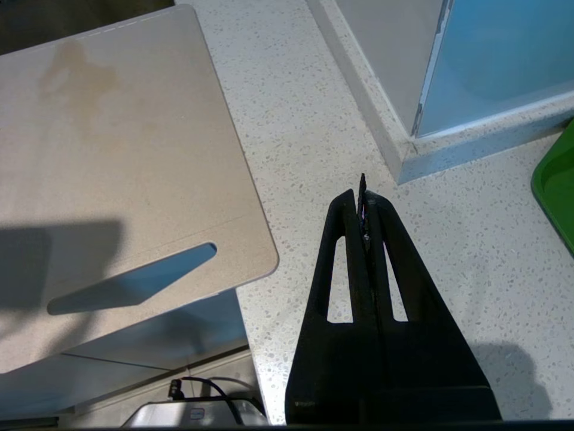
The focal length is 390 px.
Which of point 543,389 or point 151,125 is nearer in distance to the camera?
point 543,389

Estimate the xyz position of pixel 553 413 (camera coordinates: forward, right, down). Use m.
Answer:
(0.262, 0.197, 0.147)

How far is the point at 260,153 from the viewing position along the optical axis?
39.3 cm

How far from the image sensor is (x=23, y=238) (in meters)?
0.376

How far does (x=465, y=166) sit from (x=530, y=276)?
0.120m

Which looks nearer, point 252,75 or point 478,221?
point 478,221

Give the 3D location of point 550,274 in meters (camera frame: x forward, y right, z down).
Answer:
(0.306, 0.226, 0.050)

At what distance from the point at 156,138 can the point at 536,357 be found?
400mm

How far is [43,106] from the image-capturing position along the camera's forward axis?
44.3 centimetres

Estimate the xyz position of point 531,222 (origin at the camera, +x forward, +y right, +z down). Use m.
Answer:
(0.327, 0.223, 0.006)

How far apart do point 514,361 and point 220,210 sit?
28.1 cm

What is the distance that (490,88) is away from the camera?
30.9 centimetres

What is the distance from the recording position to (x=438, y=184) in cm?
35.7

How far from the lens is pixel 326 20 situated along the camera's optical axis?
1.376 feet

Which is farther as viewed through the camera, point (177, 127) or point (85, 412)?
point (85, 412)

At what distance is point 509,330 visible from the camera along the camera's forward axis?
0.957 feet

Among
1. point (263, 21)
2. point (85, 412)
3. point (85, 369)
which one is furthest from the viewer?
point (85, 412)

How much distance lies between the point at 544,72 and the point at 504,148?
7.6cm

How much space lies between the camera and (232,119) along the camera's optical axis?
416mm

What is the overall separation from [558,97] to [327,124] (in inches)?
8.99

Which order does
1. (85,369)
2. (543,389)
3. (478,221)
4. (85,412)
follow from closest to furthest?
(543,389) → (478,221) → (85,369) → (85,412)

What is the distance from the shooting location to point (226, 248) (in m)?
0.350

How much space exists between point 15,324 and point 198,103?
262mm
